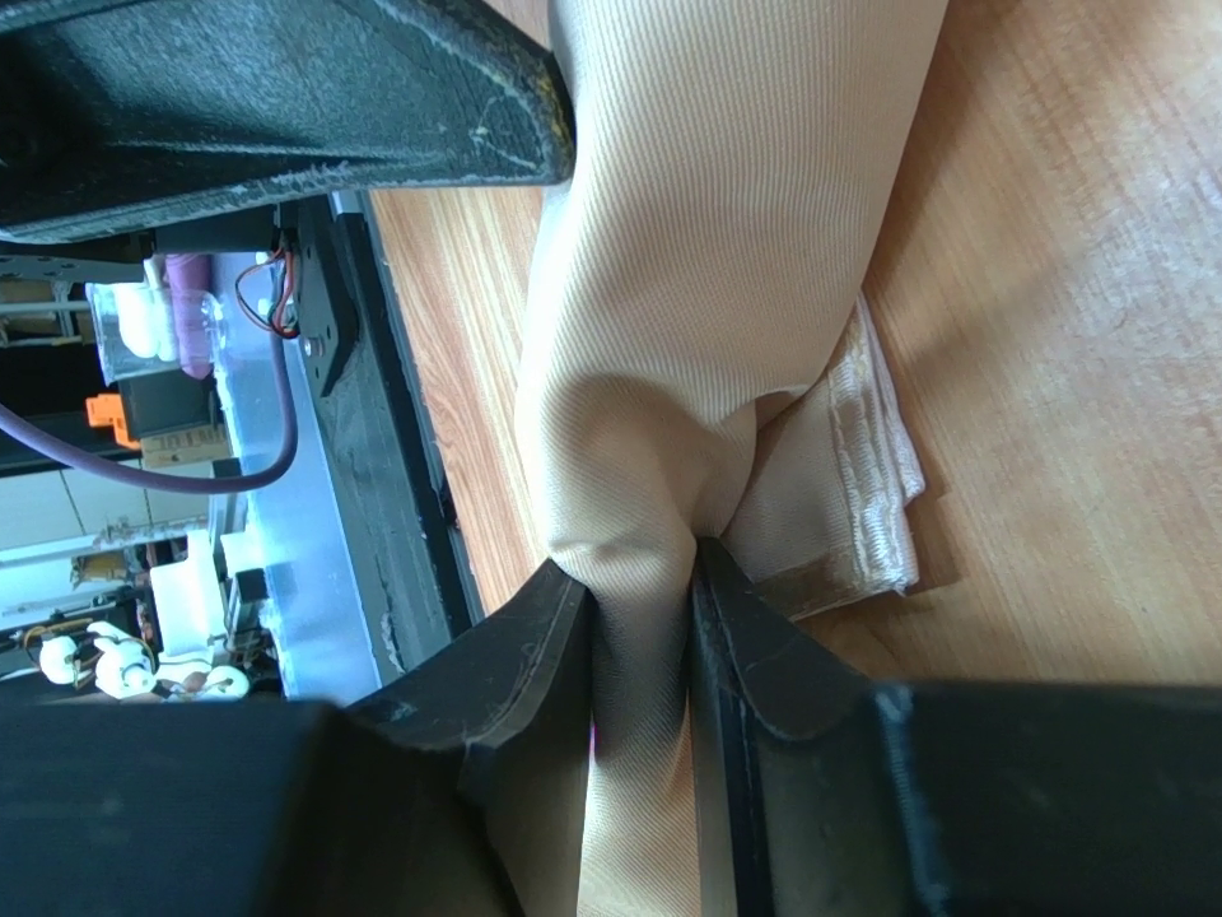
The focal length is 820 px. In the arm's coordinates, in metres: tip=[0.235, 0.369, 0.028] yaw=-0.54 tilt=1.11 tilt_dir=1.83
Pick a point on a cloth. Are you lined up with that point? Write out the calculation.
Cloth: at (707, 428)
Going straight down, the gripper lands at: (703, 535)
Error right in the picture ≈ 0.027 m
Error up in the picture ≈ 0.028 m
Picture right, in the arm's axes = (cos(yaw), sin(yaw)) = (cos(-0.54), sin(-0.54)) = (0.858, -0.514)
Picture up, in the arm's axes = (-sin(yaw), cos(yaw)) = (0.514, 0.858)
Move = error right * picture right + error up * picture up = 0.027 * (0.858, -0.514) + 0.028 * (0.514, 0.858) = (0.038, 0.010) m
Goal = tip + move = (0.235, 0.369) + (0.038, 0.010) = (0.273, 0.379) m
Length of the move = sqrt(0.038^2 + 0.010^2) = 0.039 m
Lined up (within 0.02 m)? 0.039 >= 0.02, so no
